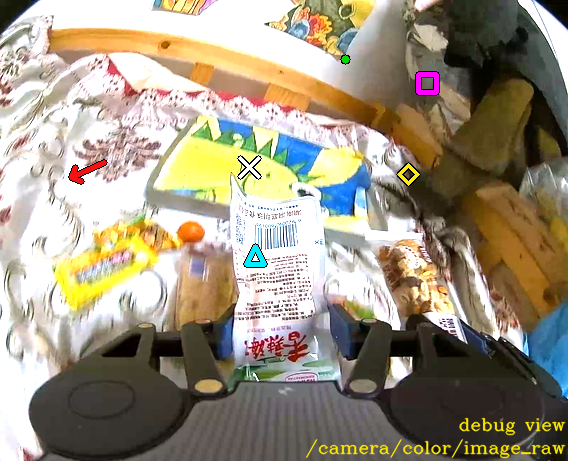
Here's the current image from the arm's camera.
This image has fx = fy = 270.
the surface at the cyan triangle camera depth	166 millimeters.
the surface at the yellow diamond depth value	501 millimeters.
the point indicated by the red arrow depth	278 millimeters.
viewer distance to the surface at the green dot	588 millimeters.
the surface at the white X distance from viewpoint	444 millimeters.
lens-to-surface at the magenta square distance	472 millimeters.
